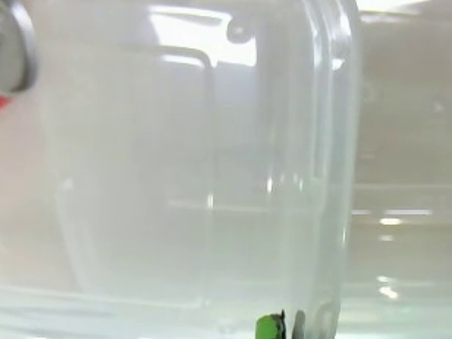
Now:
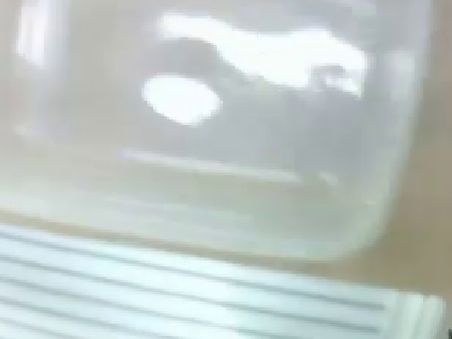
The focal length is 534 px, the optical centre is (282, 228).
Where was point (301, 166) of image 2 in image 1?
out of view
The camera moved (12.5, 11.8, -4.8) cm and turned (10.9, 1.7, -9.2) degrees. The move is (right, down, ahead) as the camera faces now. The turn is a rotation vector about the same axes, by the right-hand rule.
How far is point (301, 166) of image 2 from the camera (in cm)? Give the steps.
Same point in image 1: out of view, so can't triangulate
Depth ≈ 41.1 cm
